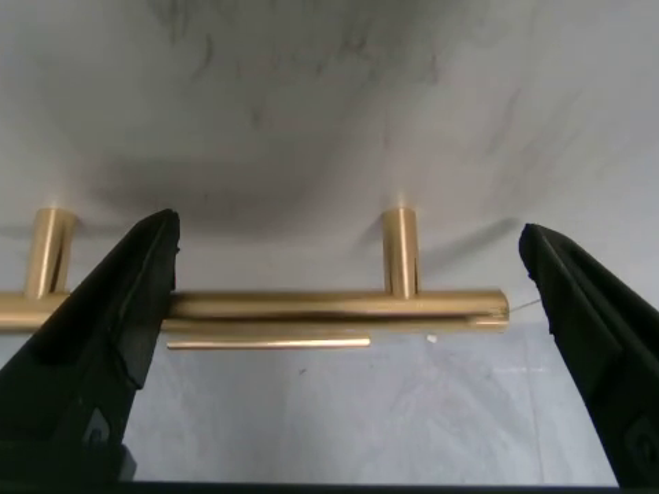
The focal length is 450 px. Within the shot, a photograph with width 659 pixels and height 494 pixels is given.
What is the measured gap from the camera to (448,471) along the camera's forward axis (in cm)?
49.5

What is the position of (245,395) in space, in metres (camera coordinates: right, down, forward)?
(-0.094, 0.166, 0.502)

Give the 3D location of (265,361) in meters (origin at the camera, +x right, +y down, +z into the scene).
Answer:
(-0.072, 0.129, 0.509)

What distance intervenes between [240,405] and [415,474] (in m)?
0.205

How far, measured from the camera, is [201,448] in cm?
48.8

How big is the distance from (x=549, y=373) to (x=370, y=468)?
0.232m

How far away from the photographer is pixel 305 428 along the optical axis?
49.8cm

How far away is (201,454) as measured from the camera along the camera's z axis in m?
0.487

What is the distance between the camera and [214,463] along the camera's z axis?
0.486 meters

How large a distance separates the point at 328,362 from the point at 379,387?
6.4 cm

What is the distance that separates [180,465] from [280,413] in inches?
4.72

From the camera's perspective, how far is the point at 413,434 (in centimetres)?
50.2

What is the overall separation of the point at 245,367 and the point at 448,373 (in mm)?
231

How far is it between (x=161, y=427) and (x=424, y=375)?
0.299m

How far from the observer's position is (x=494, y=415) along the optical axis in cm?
51.0

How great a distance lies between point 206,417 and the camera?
1.625 ft

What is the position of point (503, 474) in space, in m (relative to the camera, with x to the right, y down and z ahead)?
(0.190, 0.249, 0.497)

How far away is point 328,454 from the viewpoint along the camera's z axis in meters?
0.494
